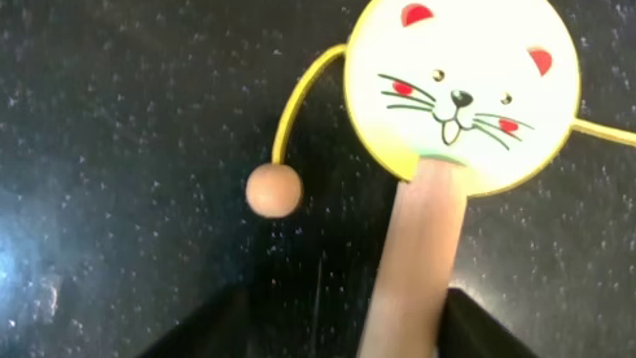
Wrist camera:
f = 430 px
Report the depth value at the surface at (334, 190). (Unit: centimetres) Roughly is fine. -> Its depth is about 10 centimetres.
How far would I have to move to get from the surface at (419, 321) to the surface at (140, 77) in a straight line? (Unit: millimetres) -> I'd say 81 millimetres.
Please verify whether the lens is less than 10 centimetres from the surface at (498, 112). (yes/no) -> yes
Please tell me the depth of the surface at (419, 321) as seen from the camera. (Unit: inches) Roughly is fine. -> Its depth is about 3 inches.
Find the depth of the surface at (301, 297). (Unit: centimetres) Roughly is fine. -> Around 10 centimetres.
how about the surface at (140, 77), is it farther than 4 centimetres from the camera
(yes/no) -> yes
